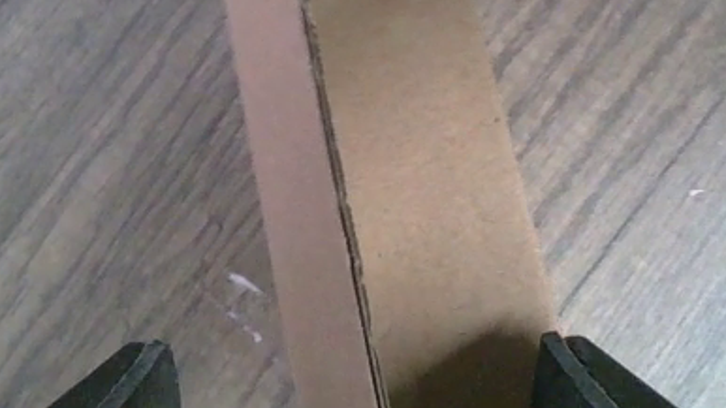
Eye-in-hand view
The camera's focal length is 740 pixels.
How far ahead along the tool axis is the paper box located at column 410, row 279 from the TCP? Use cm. 1.0 centimetres.
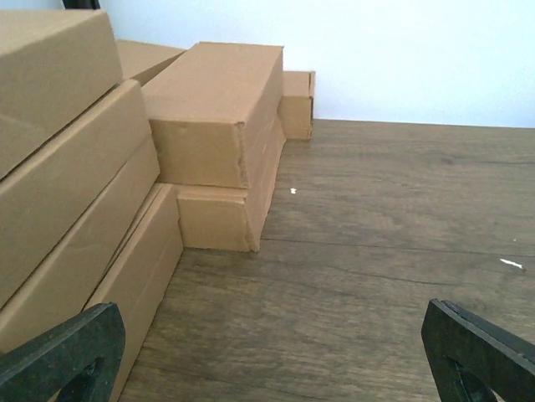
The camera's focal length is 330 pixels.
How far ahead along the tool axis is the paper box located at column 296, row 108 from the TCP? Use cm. 30.9 centimetres.
